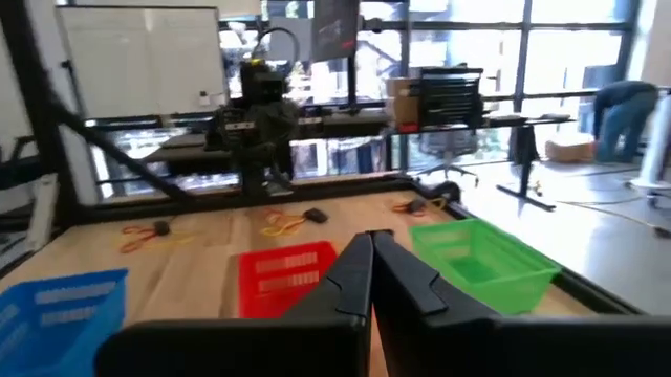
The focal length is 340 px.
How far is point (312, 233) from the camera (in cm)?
60.3
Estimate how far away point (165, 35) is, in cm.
280.8
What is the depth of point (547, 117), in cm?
305.5
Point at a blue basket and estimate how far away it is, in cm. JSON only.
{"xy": [61, 313], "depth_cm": 37.1}
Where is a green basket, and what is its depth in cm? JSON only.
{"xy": [483, 260], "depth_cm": 46.8}
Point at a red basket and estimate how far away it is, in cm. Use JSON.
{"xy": [283, 271], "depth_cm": 42.2}
